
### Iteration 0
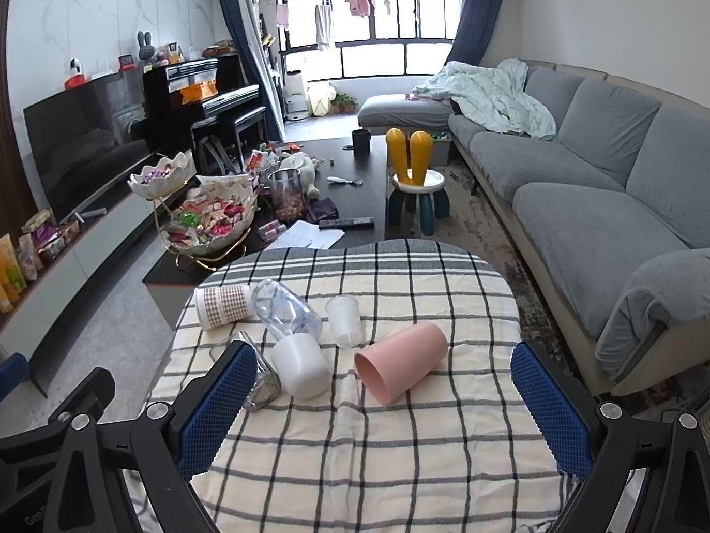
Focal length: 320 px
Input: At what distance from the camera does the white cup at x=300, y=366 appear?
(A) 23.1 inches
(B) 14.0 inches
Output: (B)

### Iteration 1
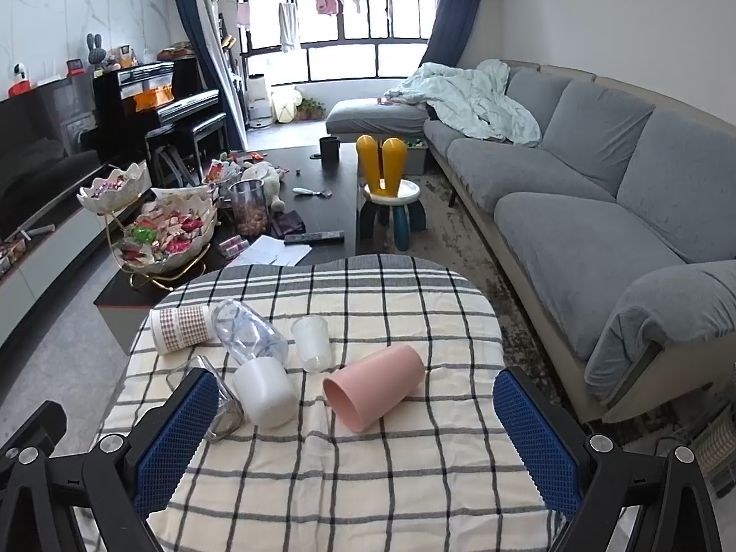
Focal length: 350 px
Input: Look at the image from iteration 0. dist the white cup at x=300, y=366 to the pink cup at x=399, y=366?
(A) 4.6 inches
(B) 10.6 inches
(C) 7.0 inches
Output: (A)

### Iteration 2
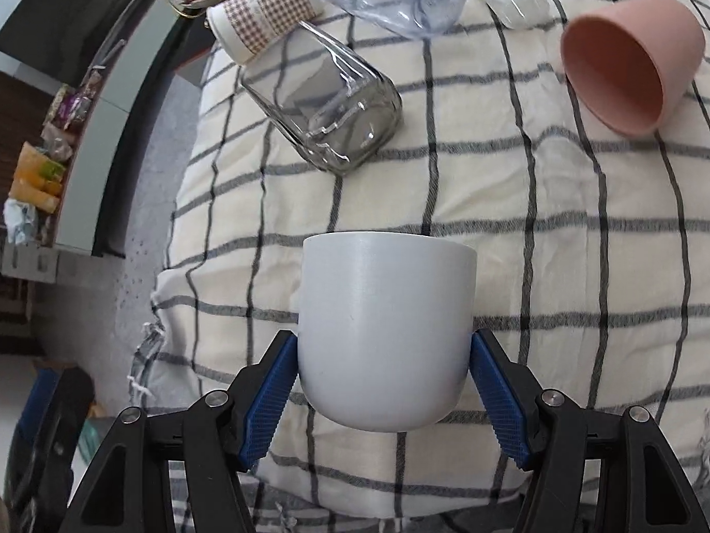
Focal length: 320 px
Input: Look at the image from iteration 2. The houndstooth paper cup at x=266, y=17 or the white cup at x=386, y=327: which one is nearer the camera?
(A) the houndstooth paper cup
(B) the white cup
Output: (B)
